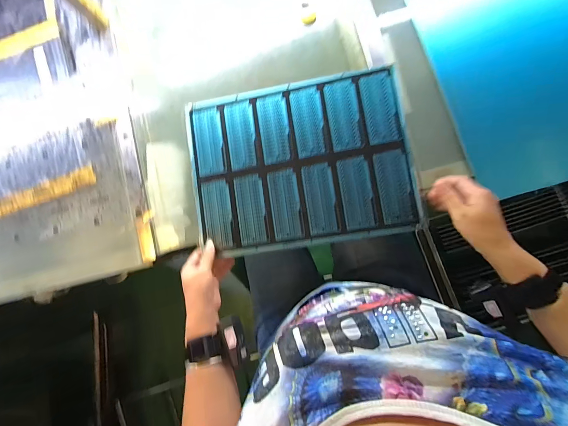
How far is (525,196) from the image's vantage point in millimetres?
1057

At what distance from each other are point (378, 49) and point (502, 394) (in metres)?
0.539

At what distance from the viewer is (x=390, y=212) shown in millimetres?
523

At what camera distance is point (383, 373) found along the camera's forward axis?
25.7cm

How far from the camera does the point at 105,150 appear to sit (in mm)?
593

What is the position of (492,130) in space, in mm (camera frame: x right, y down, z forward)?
(648, -257, 933)

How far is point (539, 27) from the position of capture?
637mm

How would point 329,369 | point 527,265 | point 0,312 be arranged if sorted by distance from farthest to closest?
1. point 0,312
2. point 527,265
3. point 329,369

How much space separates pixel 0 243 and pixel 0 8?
50.6 cm

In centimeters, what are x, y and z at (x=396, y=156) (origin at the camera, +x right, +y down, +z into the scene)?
(19.6, -9.9, 52.4)

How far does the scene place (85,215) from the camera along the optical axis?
1.937 feet

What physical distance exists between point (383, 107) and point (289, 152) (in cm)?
18.5

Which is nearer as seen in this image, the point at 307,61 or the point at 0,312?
the point at 307,61

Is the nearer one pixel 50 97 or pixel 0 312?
pixel 50 97

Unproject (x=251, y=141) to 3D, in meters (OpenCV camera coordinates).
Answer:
(-0.062, -0.134, 0.564)

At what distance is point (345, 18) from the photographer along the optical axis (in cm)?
56.4

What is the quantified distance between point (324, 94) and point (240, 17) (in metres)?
0.256

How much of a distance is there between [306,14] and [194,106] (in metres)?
0.279

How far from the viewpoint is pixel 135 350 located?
1.265 m

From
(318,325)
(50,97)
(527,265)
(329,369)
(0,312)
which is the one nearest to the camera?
(329,369)

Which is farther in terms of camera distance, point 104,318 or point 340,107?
point 104,318

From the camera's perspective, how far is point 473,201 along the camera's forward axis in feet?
1.423

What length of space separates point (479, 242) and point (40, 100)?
826 millimetres
